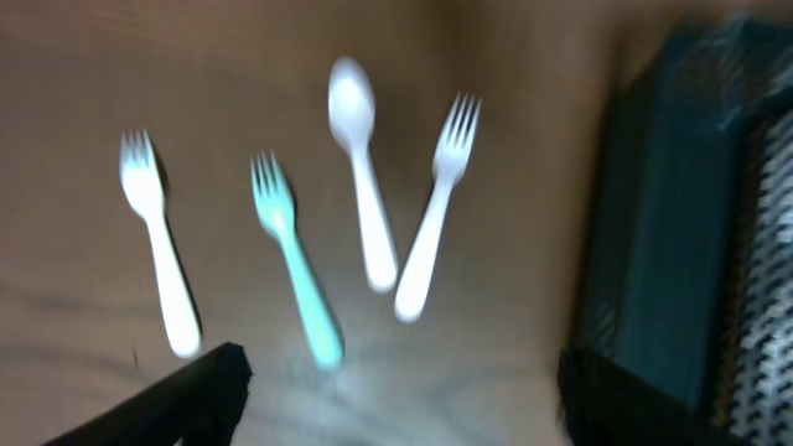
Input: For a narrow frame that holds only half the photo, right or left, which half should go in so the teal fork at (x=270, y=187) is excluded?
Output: right
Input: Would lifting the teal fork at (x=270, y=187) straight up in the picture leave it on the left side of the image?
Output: yes
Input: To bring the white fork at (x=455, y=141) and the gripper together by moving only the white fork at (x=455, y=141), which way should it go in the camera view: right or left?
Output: left
